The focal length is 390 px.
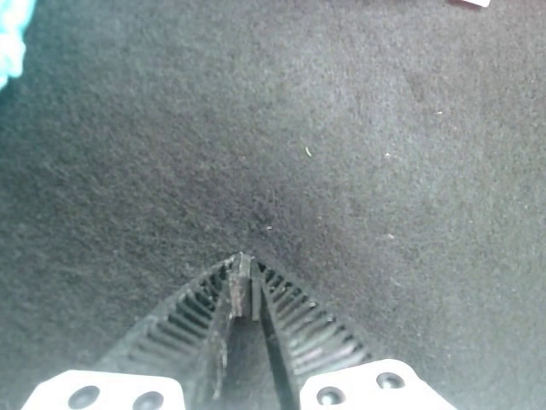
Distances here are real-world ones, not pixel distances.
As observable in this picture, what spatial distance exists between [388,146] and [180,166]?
7.6 centimetres

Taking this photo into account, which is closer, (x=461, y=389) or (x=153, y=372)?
(x=153, y=372)

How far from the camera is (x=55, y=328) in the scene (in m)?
0.124

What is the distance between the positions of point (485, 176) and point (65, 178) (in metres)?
0.150

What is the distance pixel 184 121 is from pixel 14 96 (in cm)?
5.4

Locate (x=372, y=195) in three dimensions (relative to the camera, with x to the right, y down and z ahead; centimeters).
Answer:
(3.8, -0.2, 14.1)

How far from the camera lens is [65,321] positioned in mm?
125

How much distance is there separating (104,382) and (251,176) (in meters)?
0.080

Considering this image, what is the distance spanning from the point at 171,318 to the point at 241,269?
33mm

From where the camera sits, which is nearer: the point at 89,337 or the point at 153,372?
the point at 153,372

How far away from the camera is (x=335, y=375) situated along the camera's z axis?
0.086 meters

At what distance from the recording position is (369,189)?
0.465 ft

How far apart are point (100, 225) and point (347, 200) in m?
0.086

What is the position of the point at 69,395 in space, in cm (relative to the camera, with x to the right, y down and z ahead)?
(-3.8, 3.7, 7.4)

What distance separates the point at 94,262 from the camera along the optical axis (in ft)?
0.419

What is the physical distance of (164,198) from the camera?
0.133 m

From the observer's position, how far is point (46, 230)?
12.6 cm

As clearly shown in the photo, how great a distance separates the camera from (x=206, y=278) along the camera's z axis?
11.6cm

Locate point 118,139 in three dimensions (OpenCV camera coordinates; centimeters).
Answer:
(-5.1, -2.0, 13.2)

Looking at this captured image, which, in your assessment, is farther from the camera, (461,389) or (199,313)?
(461,389)

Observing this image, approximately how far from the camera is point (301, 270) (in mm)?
139
